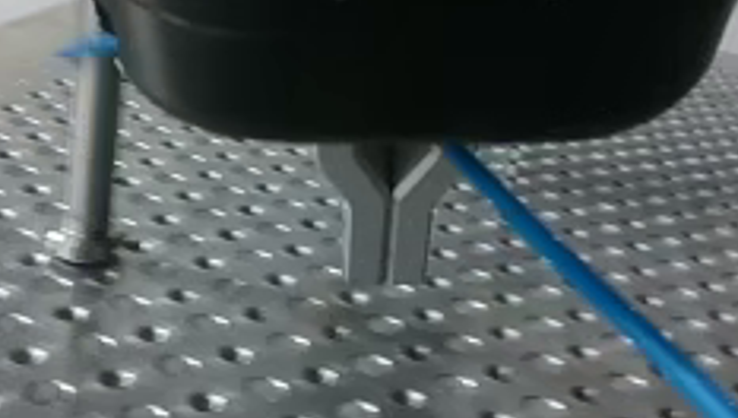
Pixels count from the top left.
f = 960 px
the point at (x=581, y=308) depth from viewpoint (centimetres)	27
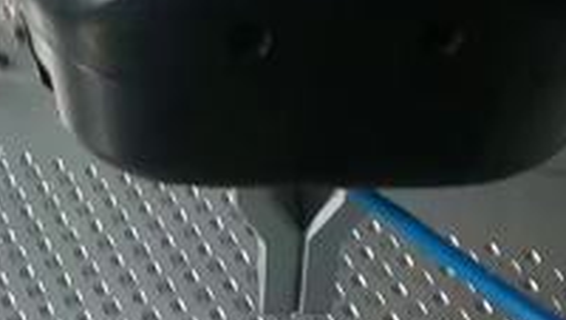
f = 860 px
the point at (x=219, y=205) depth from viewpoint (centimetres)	46
